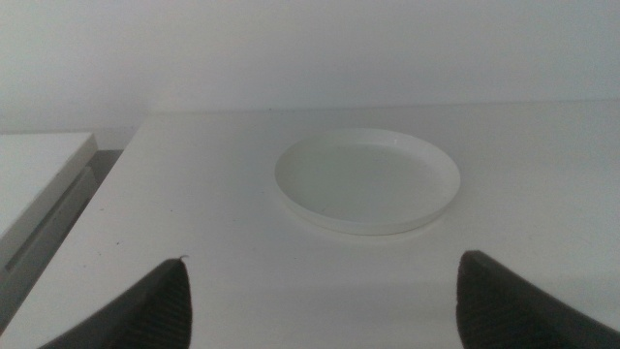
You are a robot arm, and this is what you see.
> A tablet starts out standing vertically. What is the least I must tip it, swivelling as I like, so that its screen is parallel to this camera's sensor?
Around 31°.
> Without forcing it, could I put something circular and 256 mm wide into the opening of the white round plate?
No.
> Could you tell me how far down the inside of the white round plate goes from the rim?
Around 17 mm.
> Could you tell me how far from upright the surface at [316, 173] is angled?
Around 89°.
